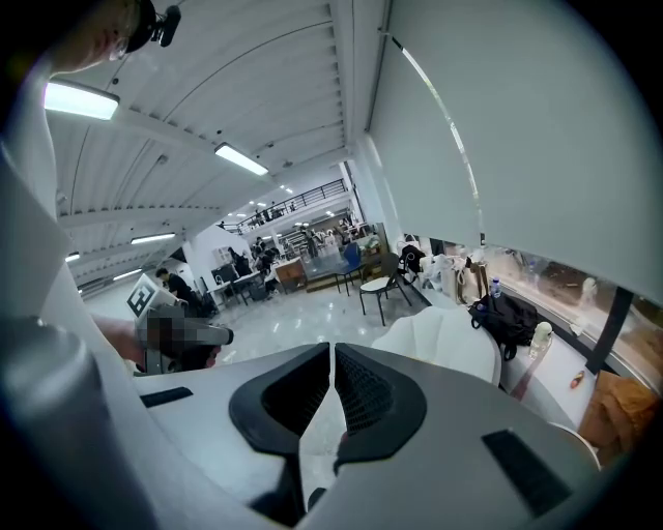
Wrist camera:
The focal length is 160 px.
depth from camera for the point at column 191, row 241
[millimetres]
About 4145 millimetres

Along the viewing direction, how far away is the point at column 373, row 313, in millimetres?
About 1950 millimetres

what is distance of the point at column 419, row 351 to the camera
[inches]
About 34.8 inches

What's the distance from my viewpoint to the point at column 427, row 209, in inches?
About 54.9 inches

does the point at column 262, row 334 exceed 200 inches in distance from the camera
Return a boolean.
False

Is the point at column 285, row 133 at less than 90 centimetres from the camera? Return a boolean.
False

